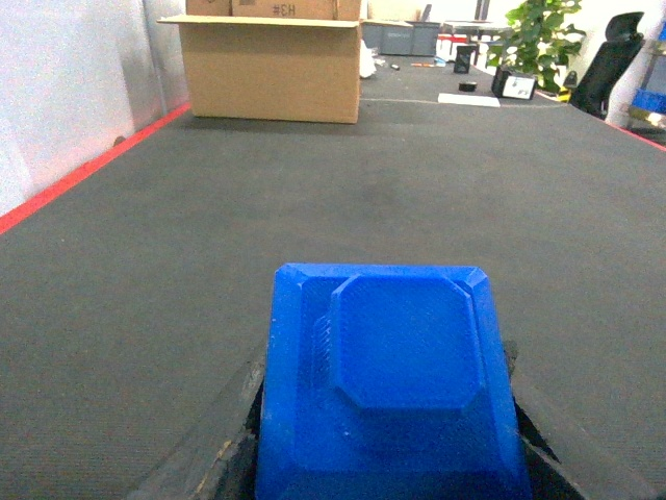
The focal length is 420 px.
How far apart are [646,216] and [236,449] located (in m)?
0.84

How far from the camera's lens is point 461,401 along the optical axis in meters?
0.07

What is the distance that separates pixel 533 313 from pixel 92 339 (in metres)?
0.46

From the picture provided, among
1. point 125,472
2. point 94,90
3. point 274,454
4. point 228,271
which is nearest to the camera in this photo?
point 274,454

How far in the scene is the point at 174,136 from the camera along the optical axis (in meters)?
1.00

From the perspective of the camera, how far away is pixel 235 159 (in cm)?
87.2

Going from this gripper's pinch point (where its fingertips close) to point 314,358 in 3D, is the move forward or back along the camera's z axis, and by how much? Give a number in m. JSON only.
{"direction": "back", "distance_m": 0.028}

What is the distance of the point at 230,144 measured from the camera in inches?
37.99

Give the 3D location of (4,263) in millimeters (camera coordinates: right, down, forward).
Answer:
(-420, 3, 520)

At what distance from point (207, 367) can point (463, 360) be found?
1.162 feet

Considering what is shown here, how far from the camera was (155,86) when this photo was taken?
1.15m

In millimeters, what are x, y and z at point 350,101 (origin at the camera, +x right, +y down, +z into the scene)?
(18, -424, 1120)

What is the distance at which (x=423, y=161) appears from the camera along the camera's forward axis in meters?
0.91

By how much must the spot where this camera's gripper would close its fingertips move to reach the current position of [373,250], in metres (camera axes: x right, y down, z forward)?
(0.032, -0.036, 0.471)

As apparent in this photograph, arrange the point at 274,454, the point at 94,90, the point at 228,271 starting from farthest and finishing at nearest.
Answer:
the point at 94,90, the point at 228,271, the point at 274,454

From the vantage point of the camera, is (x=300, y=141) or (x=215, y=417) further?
(x=300, y=141)

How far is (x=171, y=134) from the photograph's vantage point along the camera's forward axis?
3.335 feet

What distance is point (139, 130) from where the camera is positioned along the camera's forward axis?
1.07m

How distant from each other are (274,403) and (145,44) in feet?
4.12

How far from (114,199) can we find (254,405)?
2.378 feet

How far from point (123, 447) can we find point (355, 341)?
0.32m

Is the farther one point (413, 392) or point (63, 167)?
point (63, 167)

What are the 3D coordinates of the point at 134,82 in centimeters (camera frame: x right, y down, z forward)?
(-51.3, -43.8, 103.0)

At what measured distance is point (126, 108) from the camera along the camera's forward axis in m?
1.00

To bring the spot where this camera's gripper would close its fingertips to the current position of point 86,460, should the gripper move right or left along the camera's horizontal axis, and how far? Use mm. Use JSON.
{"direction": "left", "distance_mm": 196}

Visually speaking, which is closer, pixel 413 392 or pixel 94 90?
pixel 413 392

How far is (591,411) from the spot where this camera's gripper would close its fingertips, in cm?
33.8
